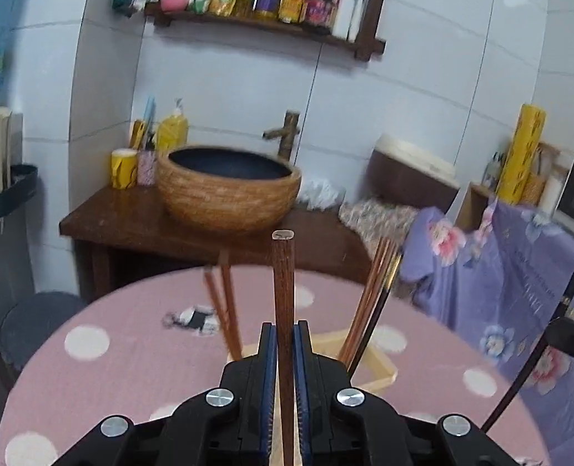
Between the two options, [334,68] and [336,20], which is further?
[334,68]

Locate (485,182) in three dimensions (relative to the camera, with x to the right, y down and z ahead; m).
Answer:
(0.776, -0.202, 1.162)

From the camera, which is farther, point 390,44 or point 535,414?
point 390,44

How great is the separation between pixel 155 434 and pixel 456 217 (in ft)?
4.576

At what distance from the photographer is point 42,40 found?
0.560 m

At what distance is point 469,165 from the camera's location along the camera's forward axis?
3.837 feet

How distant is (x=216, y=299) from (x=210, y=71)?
96.4 centimetres

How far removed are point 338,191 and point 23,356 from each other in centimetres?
108.0

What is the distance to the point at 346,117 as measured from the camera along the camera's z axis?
1087mm

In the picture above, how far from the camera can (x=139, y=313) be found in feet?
1.626

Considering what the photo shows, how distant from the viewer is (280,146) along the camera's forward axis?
1035 millimetres

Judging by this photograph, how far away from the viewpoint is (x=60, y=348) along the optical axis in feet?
1.260

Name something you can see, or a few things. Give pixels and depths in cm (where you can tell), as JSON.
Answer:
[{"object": "black chopstick", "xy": [520, 380]}, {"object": "brown wooden chopstick", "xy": [284, 294], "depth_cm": 11.4}, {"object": "woven basin", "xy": [229, 190], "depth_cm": 72.3}, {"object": "pink dotted round table", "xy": [116, 371], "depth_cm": 38.2}, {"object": "purple floral cloth", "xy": [533, 272], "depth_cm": 78.8}]

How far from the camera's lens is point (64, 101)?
2.083ft

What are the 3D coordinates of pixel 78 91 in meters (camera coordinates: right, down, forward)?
(-0.500, -0.345, 0.658)

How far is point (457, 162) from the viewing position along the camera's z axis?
1.165 m

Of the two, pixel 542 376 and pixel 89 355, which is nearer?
pixel 89 355
